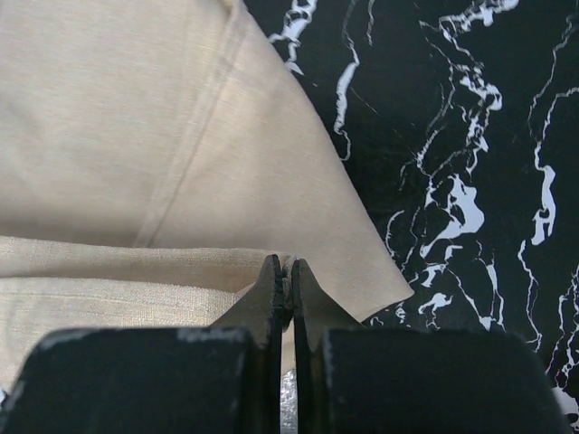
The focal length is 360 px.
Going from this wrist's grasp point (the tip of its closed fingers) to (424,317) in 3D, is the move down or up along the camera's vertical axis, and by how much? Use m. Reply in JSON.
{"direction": "down", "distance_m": 0.045}

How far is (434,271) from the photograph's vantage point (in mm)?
233

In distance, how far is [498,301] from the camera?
232mm

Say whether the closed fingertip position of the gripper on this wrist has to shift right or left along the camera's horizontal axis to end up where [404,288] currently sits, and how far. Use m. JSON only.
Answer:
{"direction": "right", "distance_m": 0.073}

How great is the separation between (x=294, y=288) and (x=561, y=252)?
0.705ft

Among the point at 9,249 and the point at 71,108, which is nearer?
the point at 9,249

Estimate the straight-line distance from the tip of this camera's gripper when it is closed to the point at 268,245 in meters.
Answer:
0.085

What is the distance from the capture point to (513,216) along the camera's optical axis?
23.2 cm

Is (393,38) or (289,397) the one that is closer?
(289,397)

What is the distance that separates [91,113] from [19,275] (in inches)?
4.44

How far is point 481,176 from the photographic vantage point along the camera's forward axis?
23.2 centimetres

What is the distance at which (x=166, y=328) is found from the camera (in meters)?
0.035

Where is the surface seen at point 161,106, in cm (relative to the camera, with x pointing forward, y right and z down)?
(23.7, -8.9, -7.7)

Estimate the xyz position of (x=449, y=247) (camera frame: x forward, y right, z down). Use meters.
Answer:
(0.233, 0.103, 0.017)

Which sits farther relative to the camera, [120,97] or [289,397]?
[120,97]

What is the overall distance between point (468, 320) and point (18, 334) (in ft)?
0.904

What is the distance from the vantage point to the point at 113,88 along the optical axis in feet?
0.782

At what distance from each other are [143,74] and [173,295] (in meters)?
0.154

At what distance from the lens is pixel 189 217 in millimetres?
235

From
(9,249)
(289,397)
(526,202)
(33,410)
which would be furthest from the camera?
(526,202)

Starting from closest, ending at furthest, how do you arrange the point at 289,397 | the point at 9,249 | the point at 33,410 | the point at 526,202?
the point at 33,410
the point at 289,397
the point at 9,249
the point at 526,202

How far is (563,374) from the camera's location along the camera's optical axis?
0.230m

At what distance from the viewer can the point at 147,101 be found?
0.238m

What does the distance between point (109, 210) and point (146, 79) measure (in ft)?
0.302

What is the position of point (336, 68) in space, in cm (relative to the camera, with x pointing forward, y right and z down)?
(23.6, 2.9, -10.2)

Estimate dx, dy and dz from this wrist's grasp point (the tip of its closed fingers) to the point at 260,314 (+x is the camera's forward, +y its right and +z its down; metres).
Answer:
(-0.062, -0.006, 0.004)

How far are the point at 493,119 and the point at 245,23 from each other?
17.7 cm
